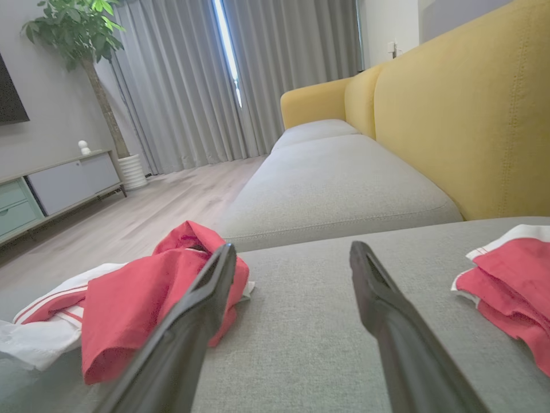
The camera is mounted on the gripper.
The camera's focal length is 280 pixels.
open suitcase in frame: no
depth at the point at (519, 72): 1.4 feet
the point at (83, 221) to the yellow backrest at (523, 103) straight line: 9.4 feet
